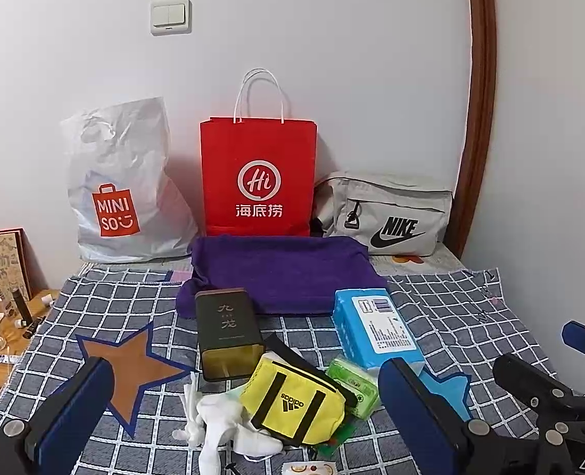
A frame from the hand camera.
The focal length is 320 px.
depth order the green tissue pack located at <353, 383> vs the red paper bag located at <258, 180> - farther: red paper bag
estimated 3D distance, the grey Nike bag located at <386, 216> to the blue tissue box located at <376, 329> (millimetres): 343
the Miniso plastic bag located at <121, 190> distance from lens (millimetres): 497
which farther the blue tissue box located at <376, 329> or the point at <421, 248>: point at <421, 248>
